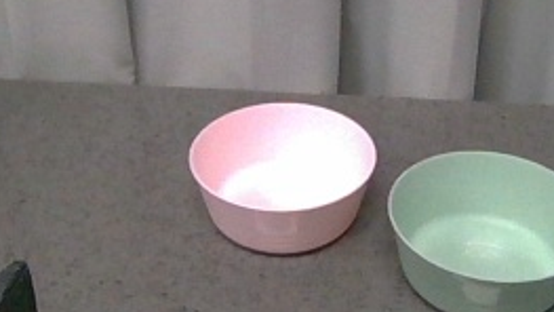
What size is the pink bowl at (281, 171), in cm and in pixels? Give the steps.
Actual span ≈ 11.2 cm
Opposite edges: (196, 179), (367, 179)
Span in the image = 367 - 196 = 171 px
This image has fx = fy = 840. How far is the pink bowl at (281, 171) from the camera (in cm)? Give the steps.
Depth = focal length · actual span / span in the image = 840 · 11.2 / 171 = 55.0 cm
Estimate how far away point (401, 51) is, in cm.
69.4
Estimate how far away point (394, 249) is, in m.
0.530
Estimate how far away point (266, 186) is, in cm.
58.5
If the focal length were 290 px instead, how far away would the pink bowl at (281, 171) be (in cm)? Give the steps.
Depth = focal length · actual span / span in the image = 290 · 11.2 / 171 = 19.0 cm
